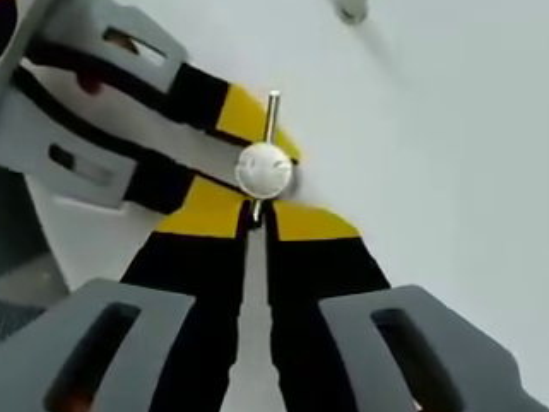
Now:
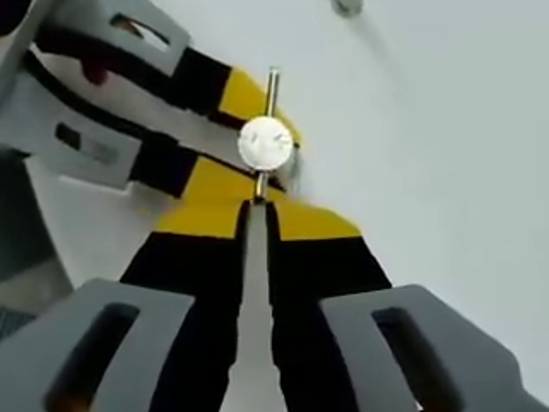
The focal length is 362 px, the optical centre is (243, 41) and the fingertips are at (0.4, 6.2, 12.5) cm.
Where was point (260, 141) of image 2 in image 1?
[259, 168]
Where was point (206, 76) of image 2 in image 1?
[203, 92]
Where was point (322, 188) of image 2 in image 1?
[322, 190]
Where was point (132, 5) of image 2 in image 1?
[126, 19]
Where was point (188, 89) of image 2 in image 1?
[185, 106]
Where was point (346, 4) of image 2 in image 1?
[351, 11]
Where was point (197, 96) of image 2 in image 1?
[194, 113]
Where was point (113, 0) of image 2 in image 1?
[106, 13]
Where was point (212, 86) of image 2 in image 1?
[210, 103]
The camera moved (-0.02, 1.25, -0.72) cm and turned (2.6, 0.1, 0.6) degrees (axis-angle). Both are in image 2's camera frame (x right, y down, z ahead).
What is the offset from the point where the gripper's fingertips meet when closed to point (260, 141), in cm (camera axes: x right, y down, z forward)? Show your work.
Match in image 1: (259, 168)
Lens distortion: small
Corrected for the turn = (259, 168) rotated by (-2.6, -0.1, -0.6) degrees = (260, 187)
Parallax in y = 187 - 141 = 46 px
Pixels from centre = 187 - 41 = 146 px
Depth = (focal length · move down - pixels from centre · move ahead) / parallax = (362 · 1.25 - 146 · (-0.72)) / 46 = (452.5 - (-105.12)) / 46 = 557.62 / 46 = 12.1 cm
Right of the camera = (x - centre x) · depth / focal length = (260 - 243) · 12.1 / 362 = 0.6 cm
Down from the camera = (y - centre y) · depth / focal length = (141 - 41) · 12.1 / 362 = 3.3 cm
From the fingertips = (right, down, depth) - fingertips = (0.6, 3.3, 12.1) - (0.4, 6.2, 12.5) = (0.2, -2.9, -0.4) cm
Between the fingers? no
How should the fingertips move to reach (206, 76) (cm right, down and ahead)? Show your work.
Match in image 1: (203, 92)
Lens distortion: small
Corrected for the turn = (203, 92) rotated by (-2.6, -0.1, -0.6) degrees = (203, 109)
Parallax in y = 109 - 76 = 33 px
Pixels from centre = 109 - 41 = 68 px
Depth = (focal length · move down - pixels from centre · move ahead) / parallax = (362 · 1.25 - 68 · (-0.72)) / 33 = (452.5 - (-48.96)) / 33 = 501.46 / 33 = 15.2 cm
Right of the camera = (x - centre x) · depth / focal length = (206 - 243) · 15.2 / 362 = -1.6 cm
Down from the camera = (y - centre y) · depth / focal length = (76 - 41) · 15.2 / 362 = 1.5 cm
From the fingertips = (right, down, depth) - fingertips = (-1.6, 1.5, 15.2) - (0.4, 6.2, 12.5) = (-2.0, -4.7, 2.7) cm
Between the fingers? no
